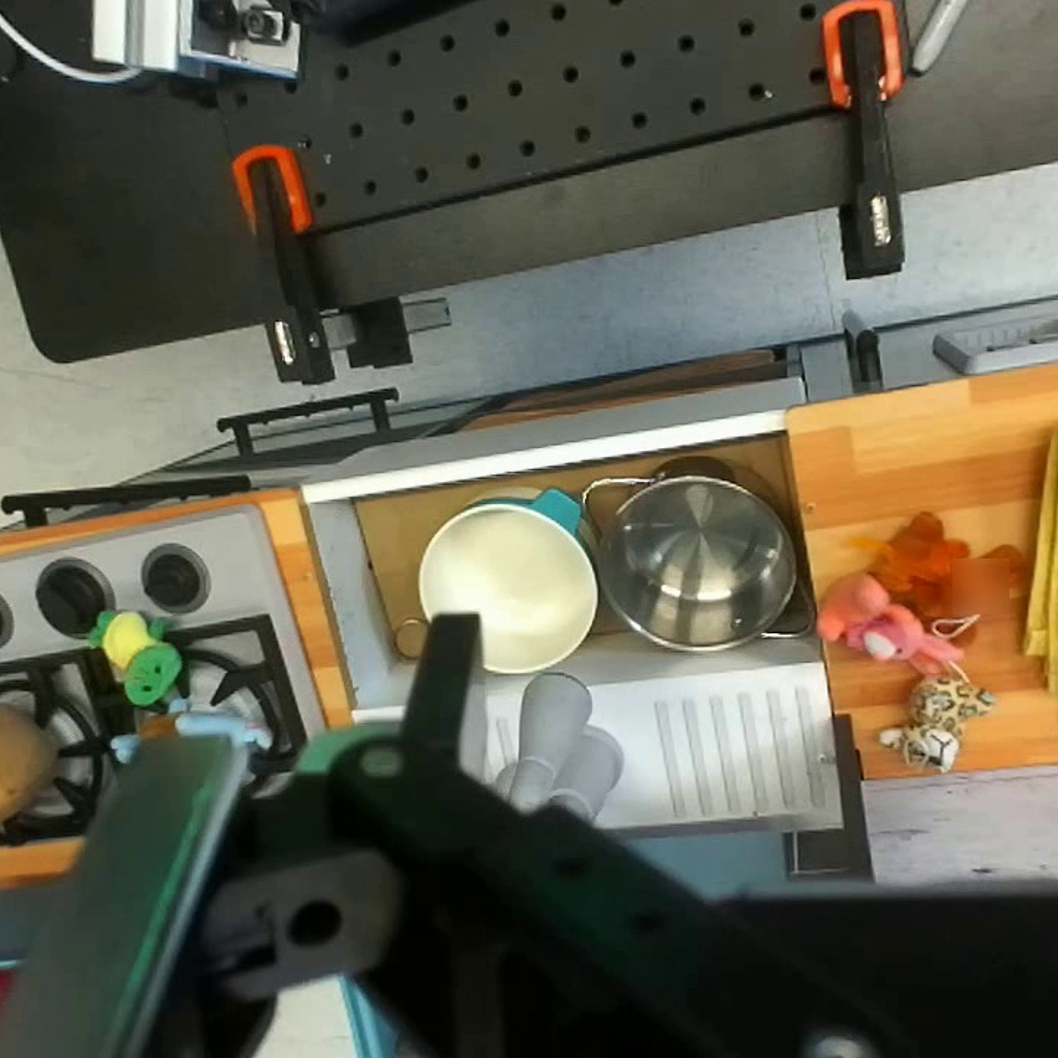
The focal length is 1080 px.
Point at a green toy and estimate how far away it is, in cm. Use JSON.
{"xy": [141, 661], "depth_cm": 71.1}
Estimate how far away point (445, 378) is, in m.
1.290
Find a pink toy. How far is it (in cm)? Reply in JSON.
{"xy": [883, 625], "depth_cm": 62.6}
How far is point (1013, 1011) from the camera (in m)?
0.082
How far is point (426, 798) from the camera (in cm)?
10.7
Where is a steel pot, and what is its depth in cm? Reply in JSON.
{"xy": [700, 563], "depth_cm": 74.2}
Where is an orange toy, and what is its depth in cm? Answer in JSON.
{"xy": [919, 566], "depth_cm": 63.2}
